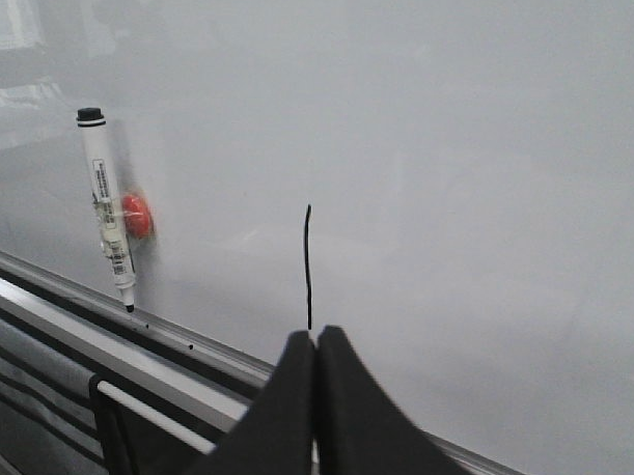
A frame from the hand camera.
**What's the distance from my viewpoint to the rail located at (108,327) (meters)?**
0.438 m

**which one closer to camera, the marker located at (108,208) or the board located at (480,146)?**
The board

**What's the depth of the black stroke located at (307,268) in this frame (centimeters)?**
26.7 cm

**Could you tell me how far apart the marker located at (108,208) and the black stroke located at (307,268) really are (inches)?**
5.4 in

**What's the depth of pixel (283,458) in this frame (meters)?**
0.067 m

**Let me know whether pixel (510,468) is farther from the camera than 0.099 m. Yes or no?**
Yes

